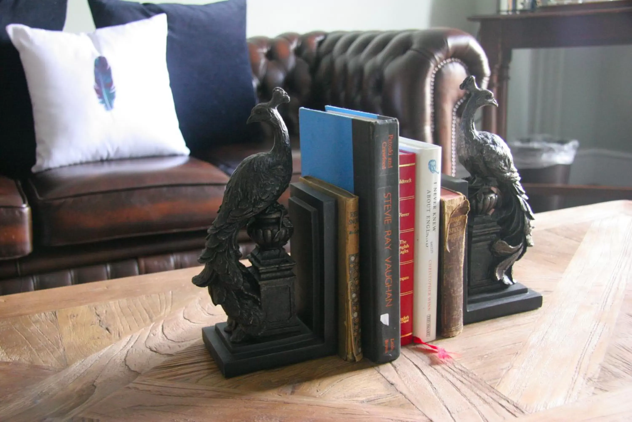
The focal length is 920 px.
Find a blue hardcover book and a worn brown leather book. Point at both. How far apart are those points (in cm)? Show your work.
Blue hardcover book: pixel (376, 192), depth ≈ 101.1 cm
Worn brown leather book: pixel (346, 268), depth ≈ 104.2 cm
Offset in the image plane ≈ 9.1 cm
Depth offset = 104.2 - 101.1 = 3.1 cm
Distance = √(offset in the image plane² + depth offset²) = √(9.1² + 3.1²) = 9.6 cm
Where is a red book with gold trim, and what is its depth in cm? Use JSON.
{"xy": [407, 240], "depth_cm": 107.0}
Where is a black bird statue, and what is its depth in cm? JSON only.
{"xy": [236, 215], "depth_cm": 102.5}
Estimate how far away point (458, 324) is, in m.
1.110
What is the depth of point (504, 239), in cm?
118.3
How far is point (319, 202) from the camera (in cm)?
103.9
